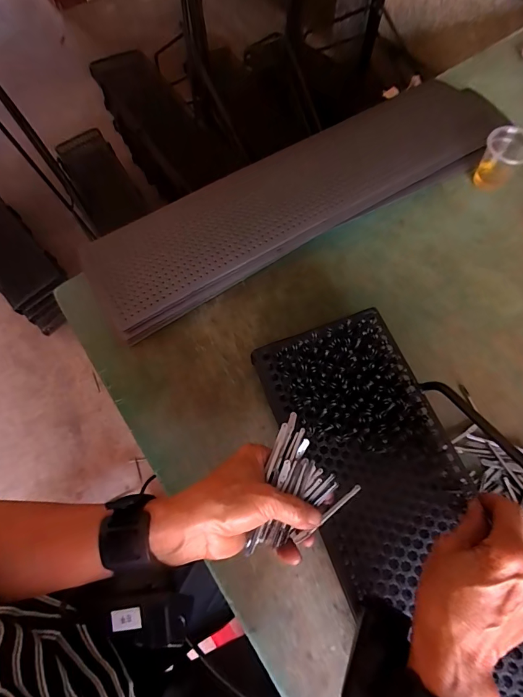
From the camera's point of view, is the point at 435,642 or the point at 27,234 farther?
the point at 27,234

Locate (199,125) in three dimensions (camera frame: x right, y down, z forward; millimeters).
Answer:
(-174, -632, 1042)

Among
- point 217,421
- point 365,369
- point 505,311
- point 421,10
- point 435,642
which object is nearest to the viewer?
point 435,642

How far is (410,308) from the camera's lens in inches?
18.93

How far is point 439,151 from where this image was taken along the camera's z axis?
51.4 centimetres

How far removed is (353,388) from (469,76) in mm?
661

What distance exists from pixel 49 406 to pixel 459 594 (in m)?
1.06

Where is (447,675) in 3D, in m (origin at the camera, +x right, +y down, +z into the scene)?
(0.113, 0.198, 0.223)

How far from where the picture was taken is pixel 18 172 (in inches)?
53.87

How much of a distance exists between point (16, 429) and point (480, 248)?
1.12 m

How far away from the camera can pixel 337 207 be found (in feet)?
1.61

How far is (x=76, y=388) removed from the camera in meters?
1.03

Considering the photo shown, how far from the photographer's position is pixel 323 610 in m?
0.35

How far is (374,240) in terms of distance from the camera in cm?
51.1

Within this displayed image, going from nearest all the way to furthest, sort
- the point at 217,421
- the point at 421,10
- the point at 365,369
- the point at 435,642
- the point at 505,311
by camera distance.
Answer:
the point at 435,642, the point at 365,369, the point at 217,421, the point at 505,311, the point at 421,10

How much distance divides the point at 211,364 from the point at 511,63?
0.75 metres

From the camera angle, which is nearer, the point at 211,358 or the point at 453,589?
the point at 453,589

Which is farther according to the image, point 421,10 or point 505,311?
point 421,10

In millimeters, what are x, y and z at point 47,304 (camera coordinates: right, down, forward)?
(-553, -114, 951)

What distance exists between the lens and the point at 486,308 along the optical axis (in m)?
0.48

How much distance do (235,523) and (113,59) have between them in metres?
1.23

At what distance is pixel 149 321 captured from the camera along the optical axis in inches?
17.64

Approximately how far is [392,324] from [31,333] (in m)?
1.03
